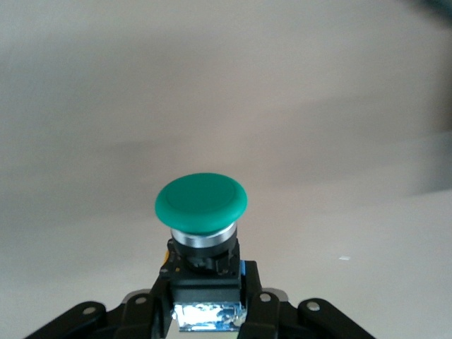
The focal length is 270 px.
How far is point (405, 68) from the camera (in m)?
0.203
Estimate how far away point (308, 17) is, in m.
0.181
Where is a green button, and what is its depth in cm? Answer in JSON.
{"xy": [200, 203], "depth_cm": 11.1}
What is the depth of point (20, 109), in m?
0.205
